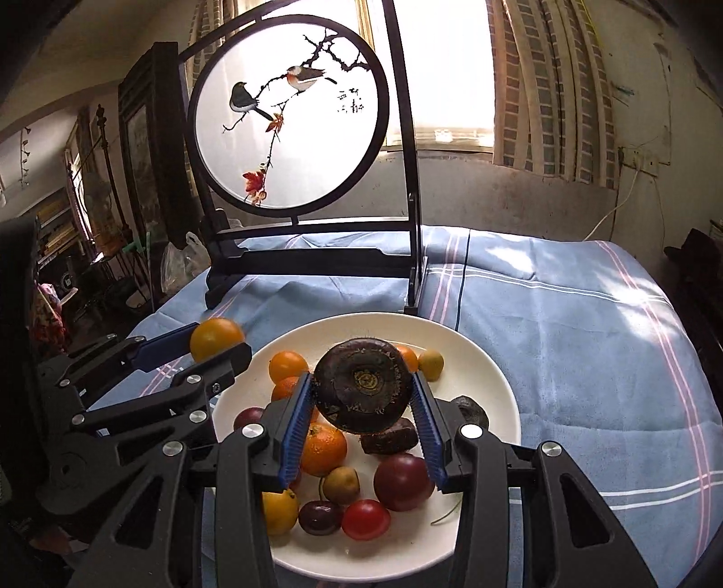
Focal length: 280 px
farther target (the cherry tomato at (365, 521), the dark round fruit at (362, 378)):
cherry tomato
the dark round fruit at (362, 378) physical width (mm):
41
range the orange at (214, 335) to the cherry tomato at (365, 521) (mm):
146
